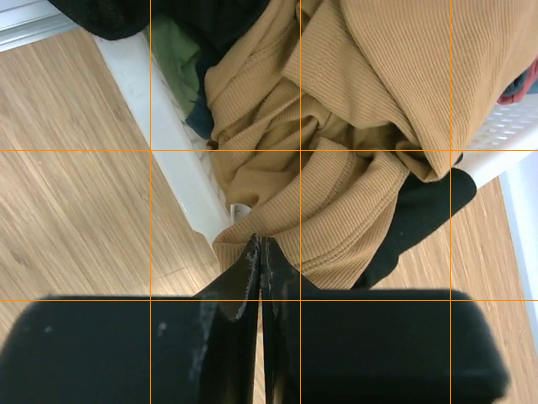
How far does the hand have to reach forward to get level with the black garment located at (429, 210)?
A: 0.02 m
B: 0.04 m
B
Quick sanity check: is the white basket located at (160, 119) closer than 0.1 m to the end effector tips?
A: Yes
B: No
A
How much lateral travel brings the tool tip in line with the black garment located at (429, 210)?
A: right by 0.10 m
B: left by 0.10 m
A
